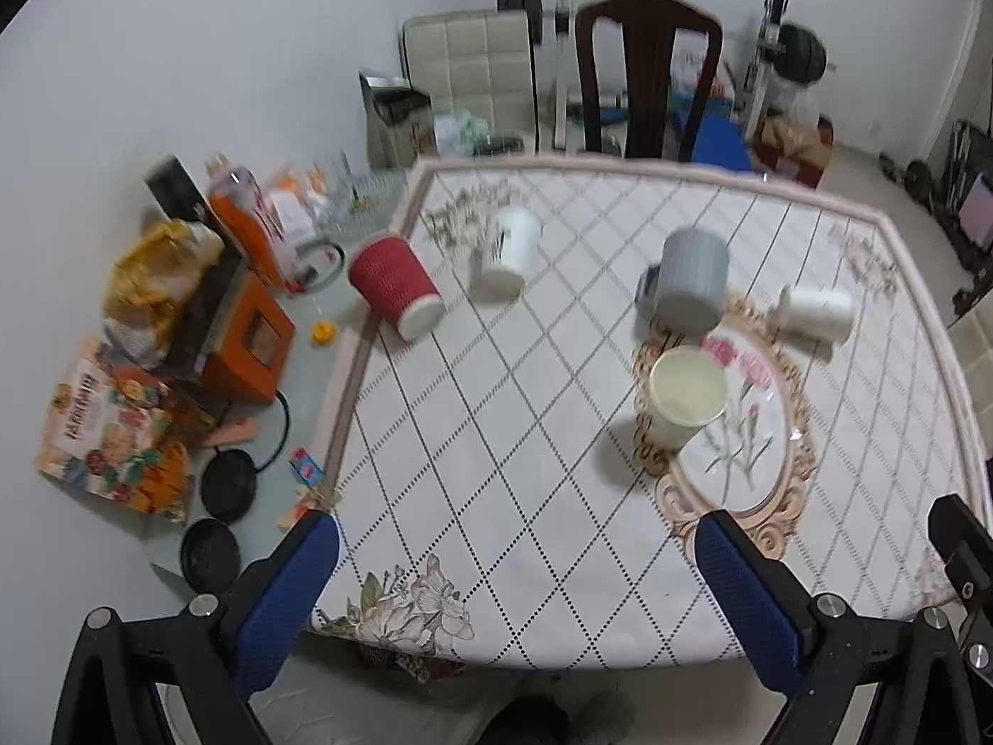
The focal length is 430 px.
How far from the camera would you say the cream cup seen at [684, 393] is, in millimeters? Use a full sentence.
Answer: The cream cup seen at [684, 393] appears at a camera distance of 360 mm.
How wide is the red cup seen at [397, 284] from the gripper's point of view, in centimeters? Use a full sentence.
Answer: A grasp on the red cup seen at [397, 284] requires a jaw opening of about 7.4 cm.
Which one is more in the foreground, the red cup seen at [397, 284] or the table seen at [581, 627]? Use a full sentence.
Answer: The nearer to the camera, of the red cup seen at [397, 284] and the table seen at [581, 627], is the table.
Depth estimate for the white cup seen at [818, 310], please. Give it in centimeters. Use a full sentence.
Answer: From where the picture was taken, the white cup seen at [818, 310] is about 41.4 cm away.
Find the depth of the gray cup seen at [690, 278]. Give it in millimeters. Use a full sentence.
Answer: From the viewpoint of this photo, the gray cup seen at [690, 278] is 414 mm away.
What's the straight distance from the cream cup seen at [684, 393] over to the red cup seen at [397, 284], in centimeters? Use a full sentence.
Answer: The segment joining the cream cup seen at [684, 393] and the red cup seen at [397, 284] has a length of 31.1 cm.
